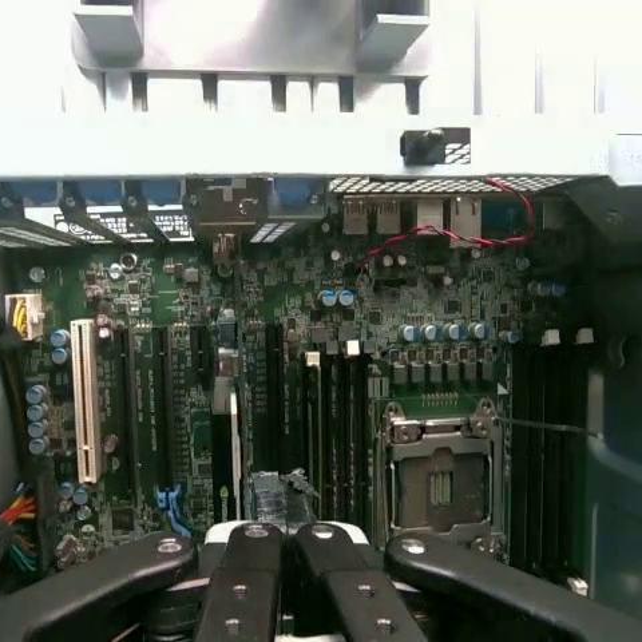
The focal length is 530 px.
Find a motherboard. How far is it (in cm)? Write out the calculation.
Position in the image: (324, 357)
Opposite edges: (27, 391), (509, 370)
Size in pixels = √((509 − 27)² + (391 − 370)²) = 482 px
Real size ≈ 26.9 cm
Depth = focal length × real size / size in pixels = 530 × 26.9 / 482 = 29.6 cm
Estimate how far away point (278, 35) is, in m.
0.297
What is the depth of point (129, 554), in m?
0.097
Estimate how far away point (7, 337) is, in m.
0.234
